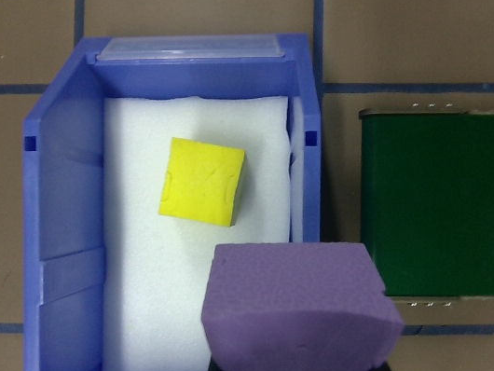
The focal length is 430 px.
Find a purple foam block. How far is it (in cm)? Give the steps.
Position in the image: (299, 318)
Opposite edges: (208, 339), (396, 339)
Size in pixels = 396 − 208 = 188 px
True size ≈ 5.6 cm
Depth = focal length × true size / size in pixels = 430 × 5.6 / 188 = 12.8 cm
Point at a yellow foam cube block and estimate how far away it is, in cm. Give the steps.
Position in the image: (204, 170)
Opposite edges: (195, 219), (209, 143)
Size in pixels = √((209 − 195)² + (219 − 143)²) = 77 px
True size ≈ 6.1 cm
Depth = focal length × true size / size in pixels = 430 × 6.1 / 77 = 34.1 cm
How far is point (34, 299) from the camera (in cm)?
29.5
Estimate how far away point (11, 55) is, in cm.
43.3
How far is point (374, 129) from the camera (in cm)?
35.6
